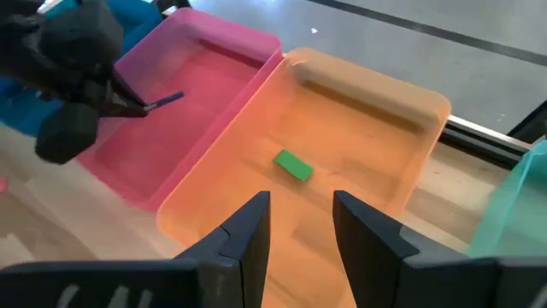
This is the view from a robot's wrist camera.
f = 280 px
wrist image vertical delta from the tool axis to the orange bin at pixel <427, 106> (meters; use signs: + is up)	+0.002
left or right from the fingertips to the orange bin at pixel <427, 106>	right
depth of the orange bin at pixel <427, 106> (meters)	0.288
